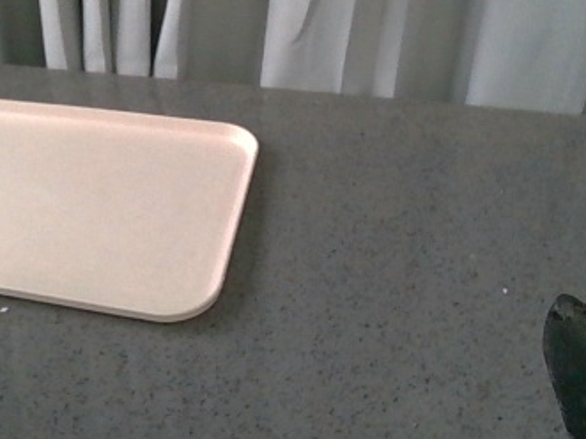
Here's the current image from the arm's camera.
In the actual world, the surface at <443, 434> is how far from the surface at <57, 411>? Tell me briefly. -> ~0.199 m
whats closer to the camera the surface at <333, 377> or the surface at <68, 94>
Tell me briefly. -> The surface at <333, 377> is closer.
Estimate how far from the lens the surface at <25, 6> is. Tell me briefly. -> Approximately 0.664 m.
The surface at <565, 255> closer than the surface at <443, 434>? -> No
